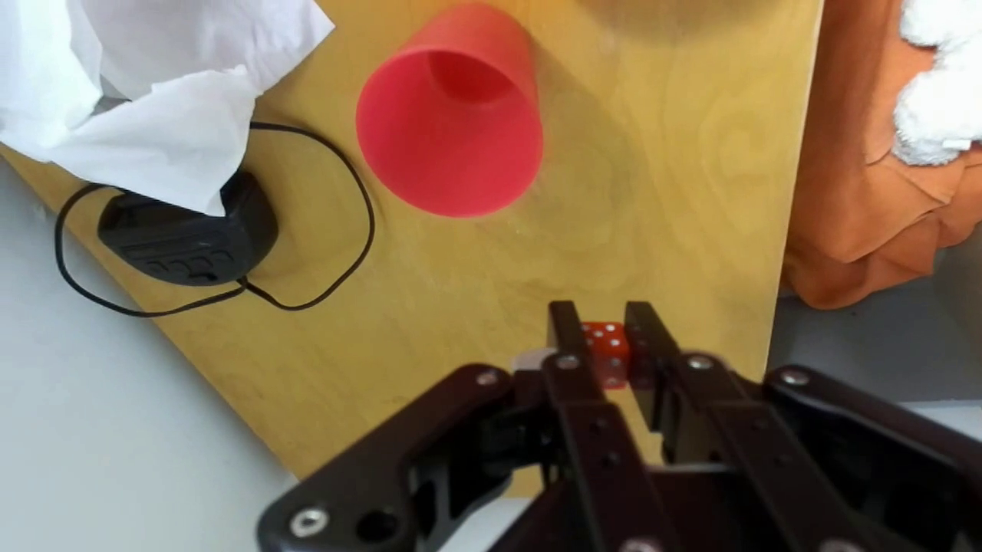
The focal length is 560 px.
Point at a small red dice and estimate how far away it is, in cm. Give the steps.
Location: (604, 332)
Edge pixels: (601, 322), (618, 388)
Size in the image = sqrt((618 - 601)^2 + (388 - 322)^2) = 68 px
Actual size: about 2.0 cm
Distance = focal length * actual size / size in the image = 560 * 2.0 / 68 = 16.5 cm
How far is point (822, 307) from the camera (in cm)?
63.3
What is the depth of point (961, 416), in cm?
56.5
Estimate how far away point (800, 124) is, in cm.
29.3
